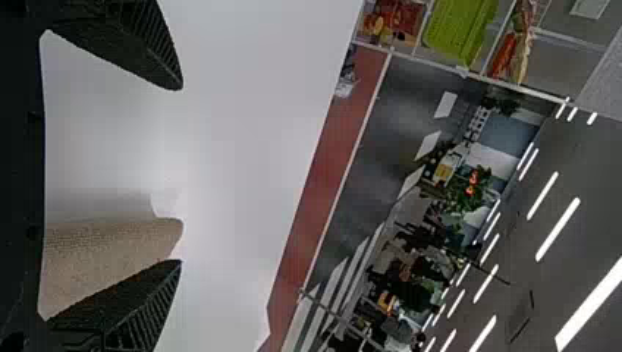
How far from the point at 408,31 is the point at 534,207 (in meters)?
7.020

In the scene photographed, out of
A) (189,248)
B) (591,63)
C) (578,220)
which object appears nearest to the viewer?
(189,248)

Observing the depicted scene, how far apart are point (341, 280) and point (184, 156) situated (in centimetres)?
511.7

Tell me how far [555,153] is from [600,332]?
222.16 inches

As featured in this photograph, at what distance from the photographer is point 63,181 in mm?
229

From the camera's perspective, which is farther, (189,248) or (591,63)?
(591,63)

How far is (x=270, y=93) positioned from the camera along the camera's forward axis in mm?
381

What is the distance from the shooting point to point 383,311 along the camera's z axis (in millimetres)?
7061

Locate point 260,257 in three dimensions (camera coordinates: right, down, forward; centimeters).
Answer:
(-8.9, 14.6, 55.9)

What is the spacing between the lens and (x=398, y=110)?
3.702 meters

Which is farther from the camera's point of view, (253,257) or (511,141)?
(511,141)

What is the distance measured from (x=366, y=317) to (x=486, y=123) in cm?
641.2

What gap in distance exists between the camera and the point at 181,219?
35.0 cm

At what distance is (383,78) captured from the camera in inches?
114.01

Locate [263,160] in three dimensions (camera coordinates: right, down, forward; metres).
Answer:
(-0.065, -0.019, 0.433)

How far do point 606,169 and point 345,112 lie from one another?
14.826 ft

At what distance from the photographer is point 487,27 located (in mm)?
1341

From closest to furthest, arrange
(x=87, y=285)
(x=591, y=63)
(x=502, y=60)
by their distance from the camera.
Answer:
1. (x=87, y=285)
2. (x=502, y=60)
3. (x=591, y=63)

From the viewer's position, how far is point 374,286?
7.361 meters

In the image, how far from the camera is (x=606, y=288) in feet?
10.371

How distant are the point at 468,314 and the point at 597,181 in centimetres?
400.4

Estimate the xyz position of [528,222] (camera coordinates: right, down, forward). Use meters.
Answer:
(4.531, 0.990, 6.556)

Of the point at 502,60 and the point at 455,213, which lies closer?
the point at 502,60
